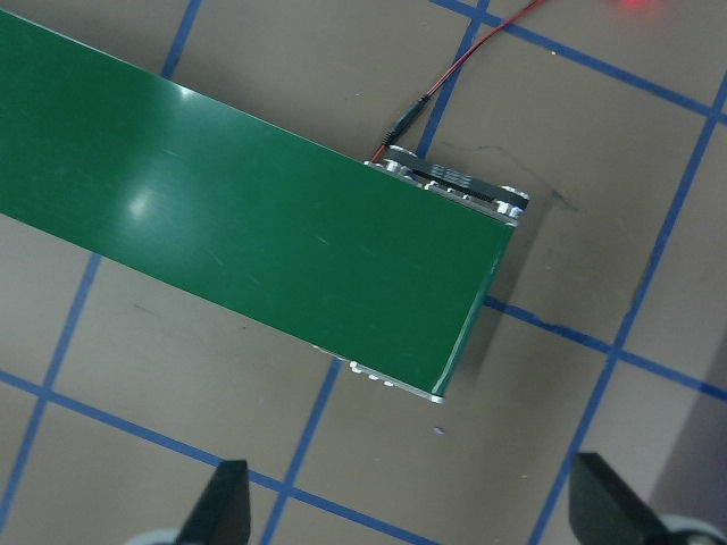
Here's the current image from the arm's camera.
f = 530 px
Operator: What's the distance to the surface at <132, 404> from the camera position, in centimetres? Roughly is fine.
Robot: About 50 cm.
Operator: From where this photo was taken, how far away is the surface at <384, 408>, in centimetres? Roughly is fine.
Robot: About 50 cm.
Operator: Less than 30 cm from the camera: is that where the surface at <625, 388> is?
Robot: No.
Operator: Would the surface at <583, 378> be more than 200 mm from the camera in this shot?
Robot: Yes.
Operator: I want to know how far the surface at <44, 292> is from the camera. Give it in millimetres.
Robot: About 493 mm.
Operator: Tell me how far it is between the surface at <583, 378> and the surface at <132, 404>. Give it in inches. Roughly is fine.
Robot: About 17 in.
